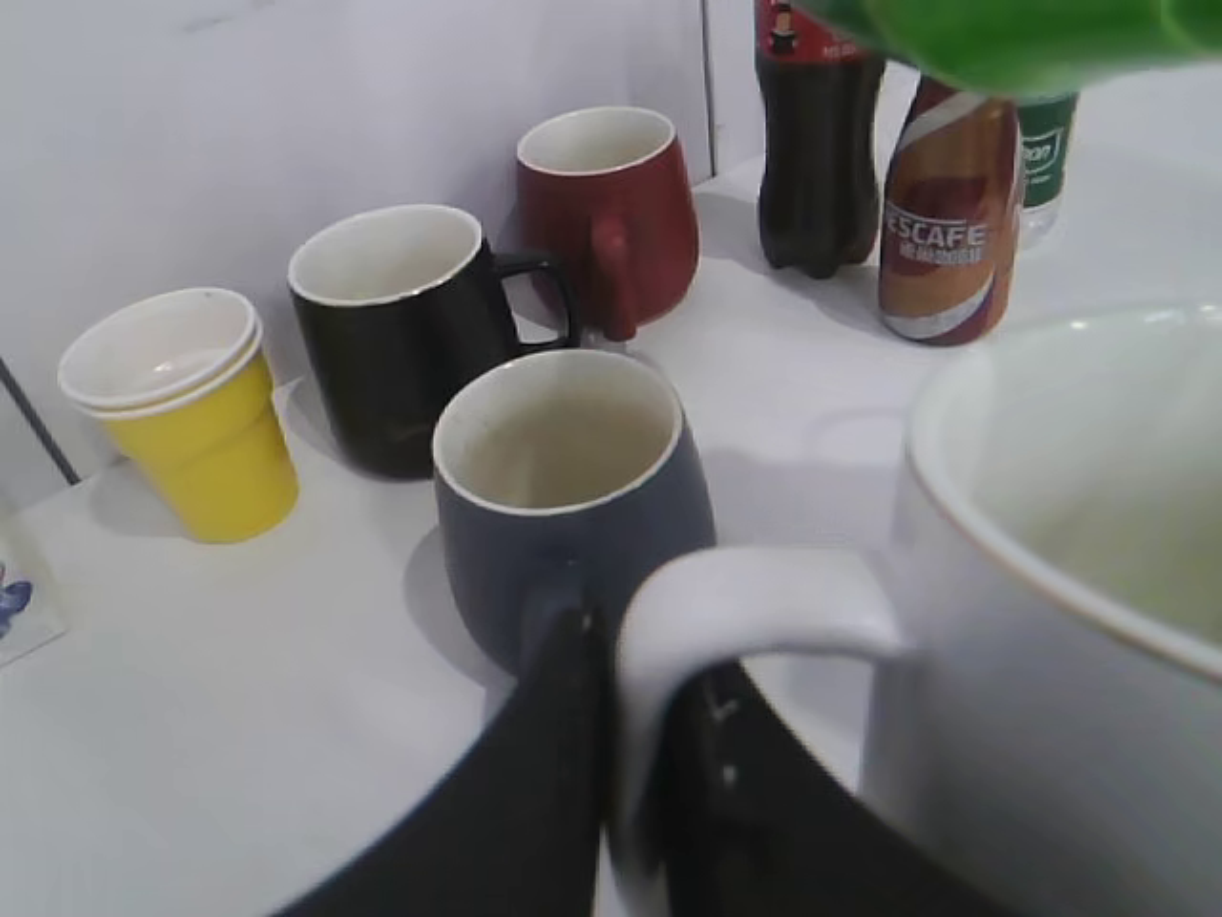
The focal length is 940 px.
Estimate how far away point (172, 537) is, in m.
0.394
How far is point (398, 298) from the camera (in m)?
0.358
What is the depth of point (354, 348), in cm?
36.8
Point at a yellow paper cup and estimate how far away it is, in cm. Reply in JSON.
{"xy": [182, 409], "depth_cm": 33.8}
